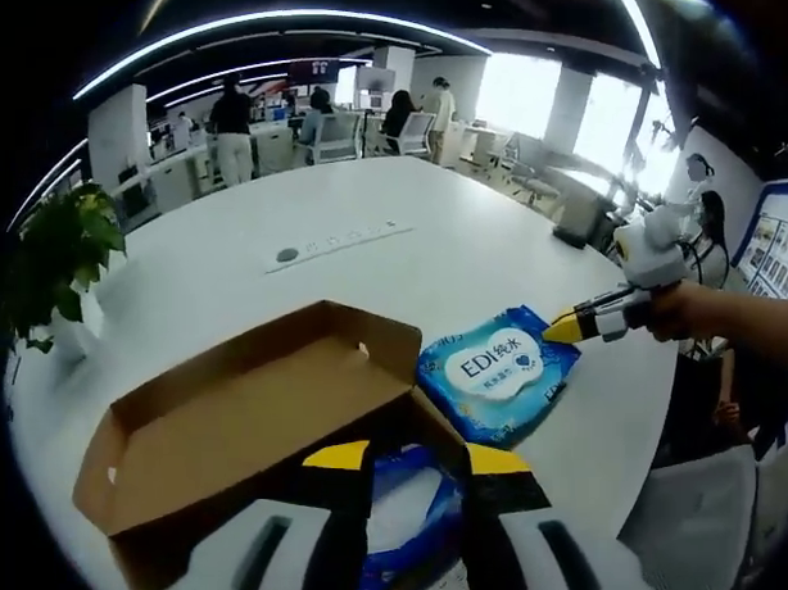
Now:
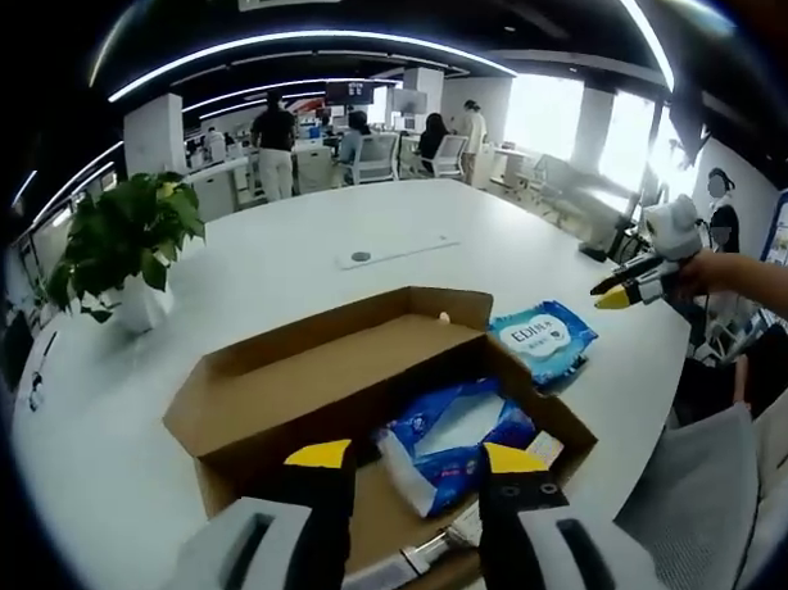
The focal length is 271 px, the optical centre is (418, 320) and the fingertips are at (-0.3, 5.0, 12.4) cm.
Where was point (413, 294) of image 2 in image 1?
[330, 311]
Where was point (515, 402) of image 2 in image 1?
[454, 479]
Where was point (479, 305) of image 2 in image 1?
[404, 344]
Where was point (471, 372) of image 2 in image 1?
[397, 435]
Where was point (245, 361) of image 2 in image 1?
[155, 405]
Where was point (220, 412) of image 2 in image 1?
[132, 479]
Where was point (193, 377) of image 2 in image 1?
[100, 434]
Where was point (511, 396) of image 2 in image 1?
[449, 471]
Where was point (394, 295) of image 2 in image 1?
[309, 313]
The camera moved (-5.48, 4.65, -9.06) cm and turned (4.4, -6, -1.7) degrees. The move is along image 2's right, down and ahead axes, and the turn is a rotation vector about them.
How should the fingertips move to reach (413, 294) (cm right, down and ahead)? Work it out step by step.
Match in image 1: (330, 311)
Lens distortion: small
Without the rotation = (330, 311) rotated by (-4.4, 6, 1.7) degrees = (360, 330)
Shift in x = 360 - 413 = -53 px
Pixels from centre = 360 - 418 = -58 px
Depth = (focal length · move right - pixels from centre · move ahead) / shift = (271 · (-5.48) - (-58) · (-9.06)) / (-53) = (-1485.08 - 525.48) / (-53) = -2010.56 / (-53) = 37.9 cm
Right of the camera = (x - centre x) · depth / focal length = (413 - 418) · 37.9 / 271 = -0.7 cm
Down from the camera = (y - centre y) · depth / focal length = (294 - 320) · 37.9 / 271 = -3.6 cm
Offset = (right, down, depth) - fingertips = (-0.7, -3.6, 37.9) - (-0.3, 5.0, 12.4) = (-0.4, -8.6, 25.5) cm
Between the fingers? no
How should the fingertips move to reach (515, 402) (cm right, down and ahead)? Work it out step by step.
Match in image 1: (454, 479)
Lens distortion: too large to triangulate
Depth ≈ 24.3 cm
Right of the camera ≈ 9.4 cm
Down from the camera ≈ 7.9 cm
Offset = (right, down, depth) - fingertips = (9.4, 7.9, 24.3) - (-0.3, 5.0, 12.4) = (9.7, 2.9, 11.9) cm
Between the fingers? no
